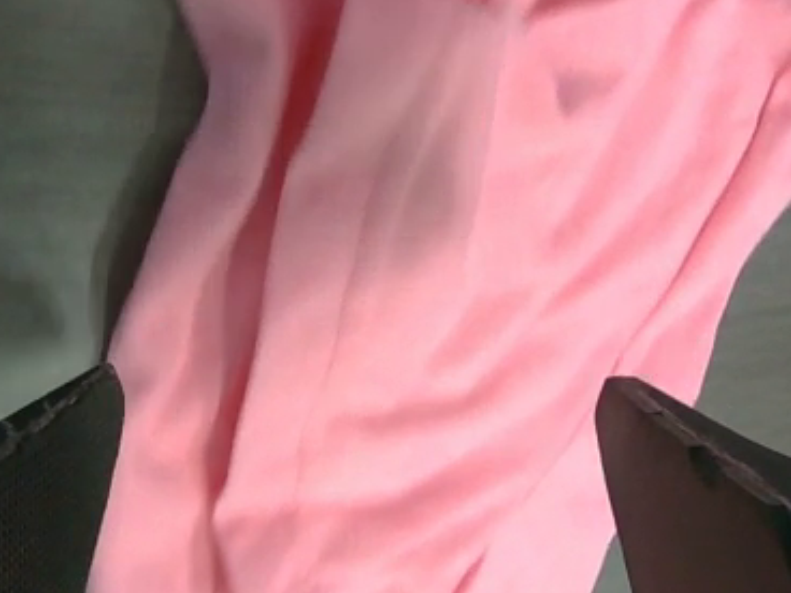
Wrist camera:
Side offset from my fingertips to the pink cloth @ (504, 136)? right 3.0 centimetres
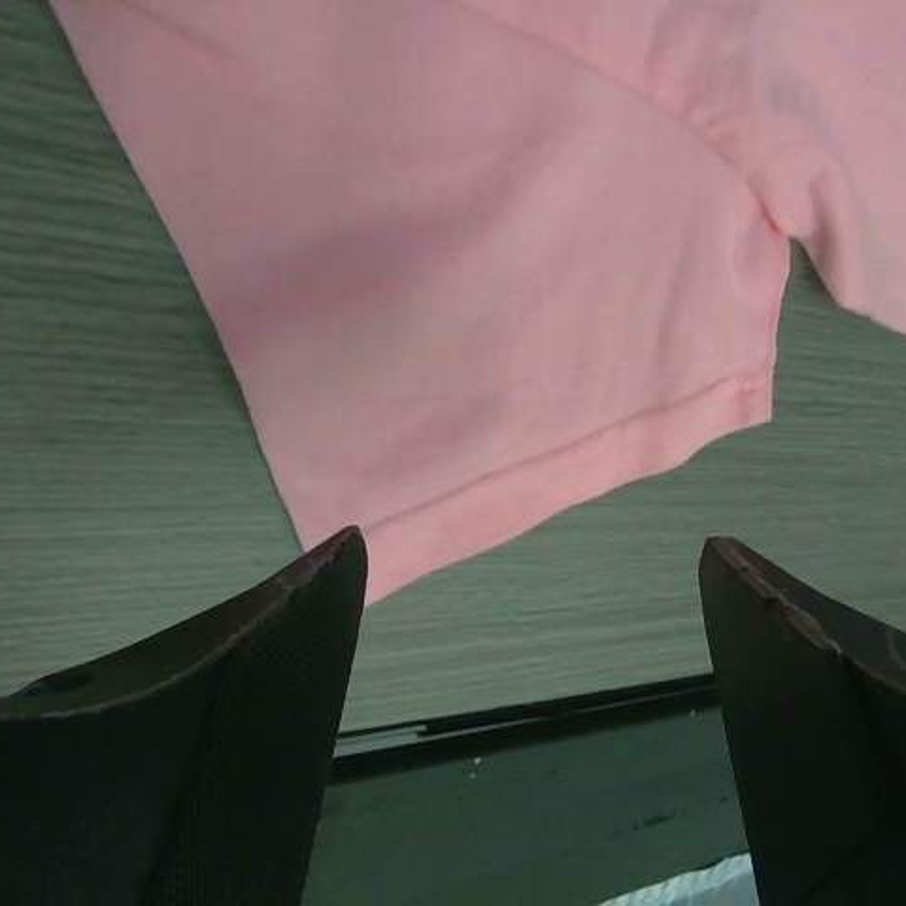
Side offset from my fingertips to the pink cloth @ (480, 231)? left 1.6 centimetres
